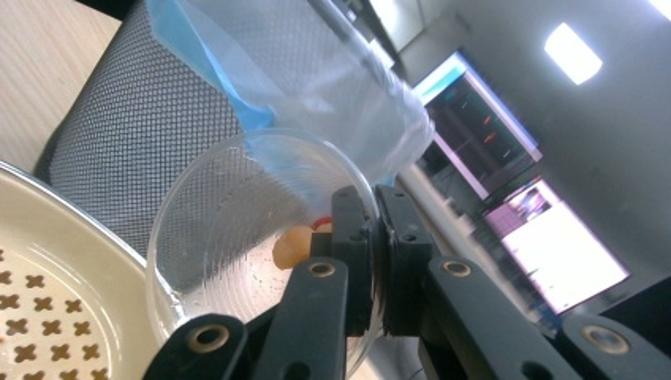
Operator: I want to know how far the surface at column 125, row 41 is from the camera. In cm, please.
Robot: Its depth is about 21.8 cm.
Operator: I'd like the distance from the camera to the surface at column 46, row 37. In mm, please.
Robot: The camera is 406 mm from the surface at column 46, row 37.
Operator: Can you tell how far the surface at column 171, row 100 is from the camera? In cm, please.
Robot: That's 20.3 cm.
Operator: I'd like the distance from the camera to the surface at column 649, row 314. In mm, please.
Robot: Roughly 1105 mm.
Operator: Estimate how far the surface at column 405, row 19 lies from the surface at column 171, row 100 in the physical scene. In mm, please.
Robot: About 4811 mm, straight-line.
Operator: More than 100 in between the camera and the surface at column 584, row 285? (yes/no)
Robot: No.
